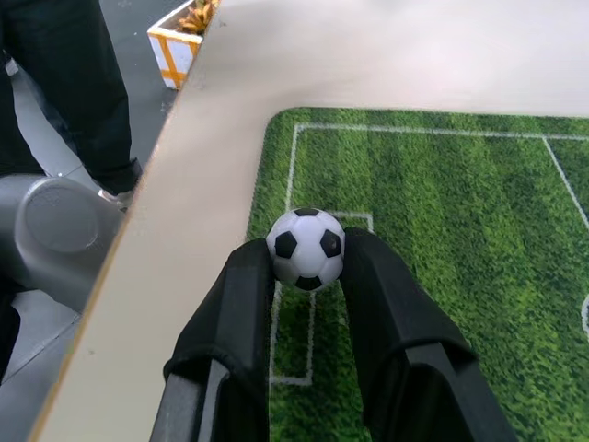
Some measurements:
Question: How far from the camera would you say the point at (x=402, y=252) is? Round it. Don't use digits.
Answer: twelve centimetres

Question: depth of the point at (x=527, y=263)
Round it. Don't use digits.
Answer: twelve centimetres

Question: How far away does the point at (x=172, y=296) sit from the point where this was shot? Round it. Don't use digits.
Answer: twelve centimetres

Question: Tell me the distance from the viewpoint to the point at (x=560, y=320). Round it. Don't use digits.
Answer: ten centimetres

